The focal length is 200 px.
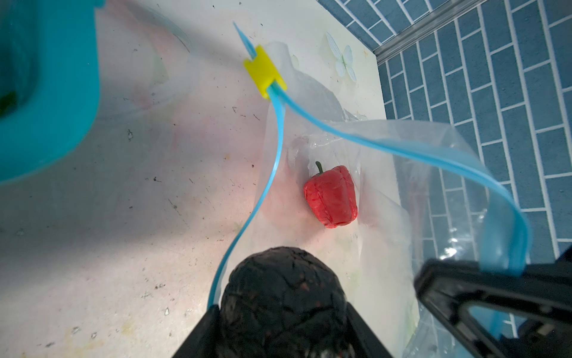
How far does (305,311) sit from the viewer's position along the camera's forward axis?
69 millimetres

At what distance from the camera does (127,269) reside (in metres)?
0.149

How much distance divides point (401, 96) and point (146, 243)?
734 millimetres

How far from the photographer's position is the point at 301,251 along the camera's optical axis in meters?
0.087

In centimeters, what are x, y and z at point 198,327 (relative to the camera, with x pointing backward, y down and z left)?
(-7.7, 4.7, 3.1)

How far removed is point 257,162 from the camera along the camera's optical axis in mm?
243

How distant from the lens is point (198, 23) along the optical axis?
214 mm

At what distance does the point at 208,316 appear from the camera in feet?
0.273

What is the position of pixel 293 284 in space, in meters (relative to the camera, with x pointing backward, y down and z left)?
(-0.073, 0.030, -0.005)

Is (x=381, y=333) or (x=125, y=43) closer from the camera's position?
(x=125, y=43)

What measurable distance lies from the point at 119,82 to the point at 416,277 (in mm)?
234

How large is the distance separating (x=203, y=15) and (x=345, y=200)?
25.3 cm

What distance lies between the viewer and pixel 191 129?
0.637ft

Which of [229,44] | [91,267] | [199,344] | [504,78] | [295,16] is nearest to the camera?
[199,344]

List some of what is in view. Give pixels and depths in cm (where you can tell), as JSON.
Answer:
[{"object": "zipper", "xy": [386, 145]}, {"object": "red pepper", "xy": [331, 195], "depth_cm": 24.9}]

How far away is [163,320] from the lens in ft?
0.523

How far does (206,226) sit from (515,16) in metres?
0.746

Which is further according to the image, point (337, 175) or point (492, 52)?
point (492, 52)
